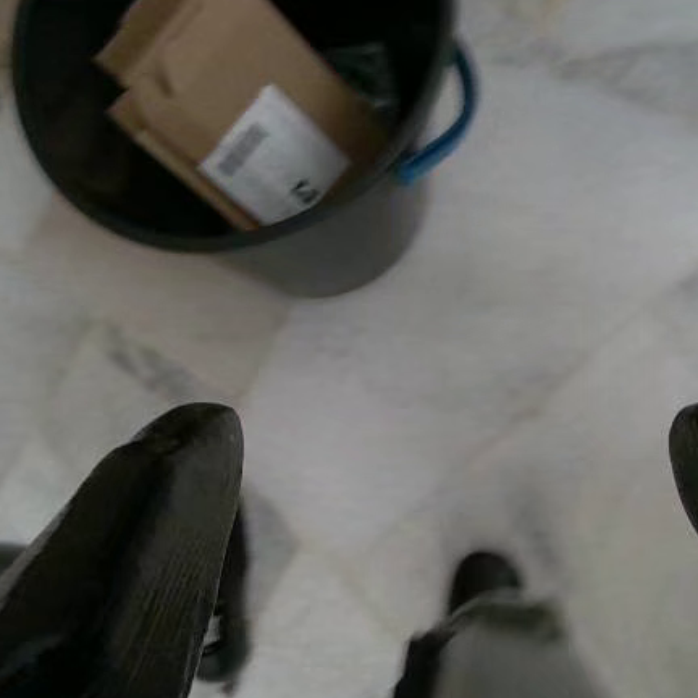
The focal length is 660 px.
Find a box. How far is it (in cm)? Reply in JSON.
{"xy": [238, 107], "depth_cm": 52.4}
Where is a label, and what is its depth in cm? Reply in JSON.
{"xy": [273, 163], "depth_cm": 55.1}
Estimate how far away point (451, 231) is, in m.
0.642
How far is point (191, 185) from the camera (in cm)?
55.3
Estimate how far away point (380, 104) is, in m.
0.552
